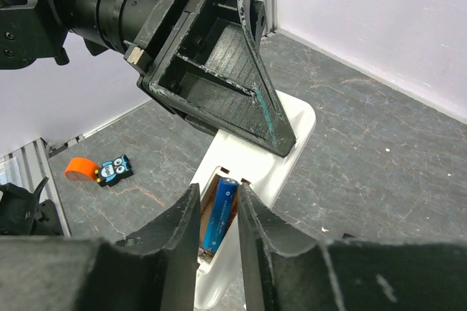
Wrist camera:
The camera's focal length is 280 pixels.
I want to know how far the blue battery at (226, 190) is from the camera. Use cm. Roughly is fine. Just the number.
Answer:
15
